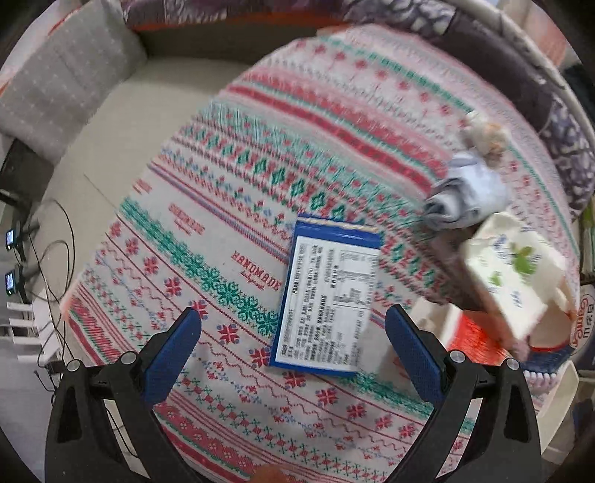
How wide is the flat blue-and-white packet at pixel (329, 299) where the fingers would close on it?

approx. 54 mm

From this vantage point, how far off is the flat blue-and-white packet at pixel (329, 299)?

approx. 135 mm

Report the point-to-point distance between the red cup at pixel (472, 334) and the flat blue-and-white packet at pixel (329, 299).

approx. 95 mm

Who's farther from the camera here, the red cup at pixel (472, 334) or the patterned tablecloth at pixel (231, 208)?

the patterned tablecloth

